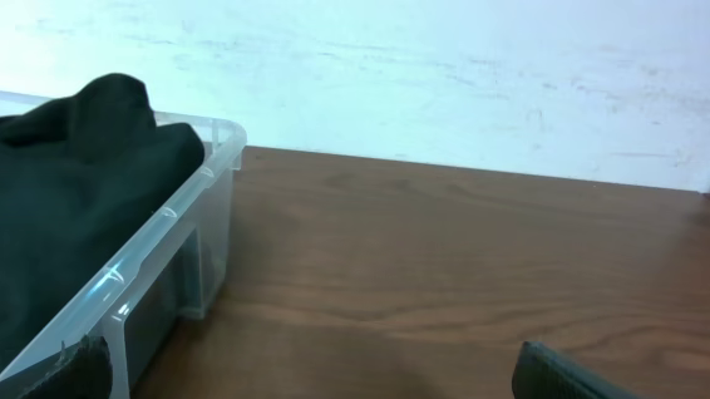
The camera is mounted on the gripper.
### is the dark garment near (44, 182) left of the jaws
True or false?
True

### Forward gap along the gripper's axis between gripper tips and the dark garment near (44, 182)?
13.0 cm

